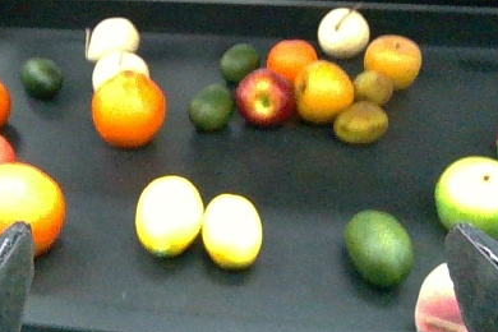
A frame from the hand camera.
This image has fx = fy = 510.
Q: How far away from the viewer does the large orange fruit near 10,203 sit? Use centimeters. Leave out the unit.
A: 45.9
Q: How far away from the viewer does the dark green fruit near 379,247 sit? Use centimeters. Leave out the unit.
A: 45.8
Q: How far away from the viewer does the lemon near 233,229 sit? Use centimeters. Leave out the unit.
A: 47.8
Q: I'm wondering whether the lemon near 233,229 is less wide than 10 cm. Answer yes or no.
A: yes
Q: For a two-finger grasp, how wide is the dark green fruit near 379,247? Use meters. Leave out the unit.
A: 0.057
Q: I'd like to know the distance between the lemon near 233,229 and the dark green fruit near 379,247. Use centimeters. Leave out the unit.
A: 13.4
